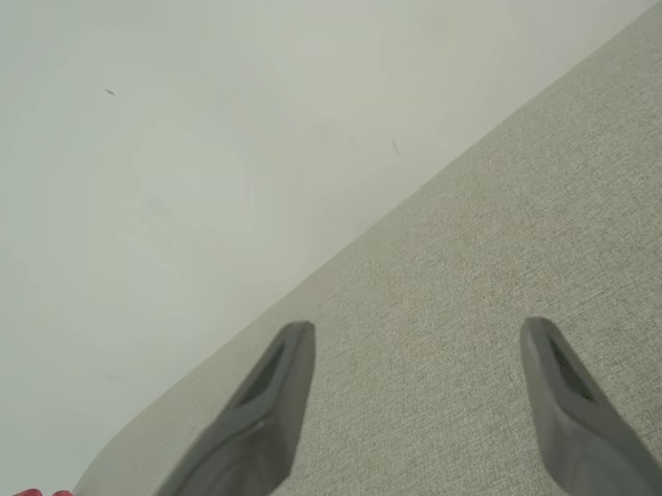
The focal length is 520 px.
> Which is farther from the spot the photo was taken from, the surface at (19, 445) or the surface at (492, 460)? Tell me briefly.
Looks like the surface at (19, 445).
> depth from camera for the surface at (341, 152)
I need it in cm. Tell me briefly.
Looks like 63.4 centimeters.
> Which is farther from the spot the photo was taken from, the surface at (239, 432) or the surface at (171, 428)? Answer in a sentence.
The surface at (171, 428) is more distant.
> How far away from the viewer does the surface at (429, 373) sit in cm? Tell me briefly.
Approximately 24.9 centimeters.
> Is the surface at (481, 143) less than 80 centimeters away from where the picture was taken? Yes or no?
yes
